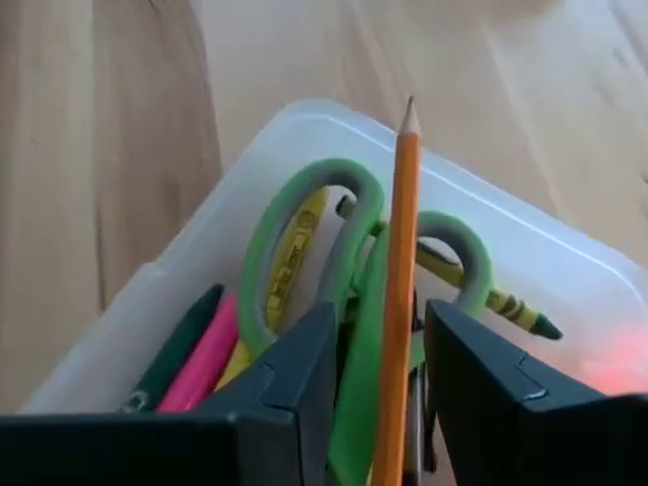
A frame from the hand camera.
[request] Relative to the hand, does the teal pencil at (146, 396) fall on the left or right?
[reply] Left.
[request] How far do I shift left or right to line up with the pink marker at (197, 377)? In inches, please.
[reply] Left 2.0 inches.
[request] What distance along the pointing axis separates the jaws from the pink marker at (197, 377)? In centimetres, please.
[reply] 0.7 centimetres.
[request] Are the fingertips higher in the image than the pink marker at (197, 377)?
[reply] Yes.
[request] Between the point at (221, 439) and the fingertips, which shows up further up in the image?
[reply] The fingertips.
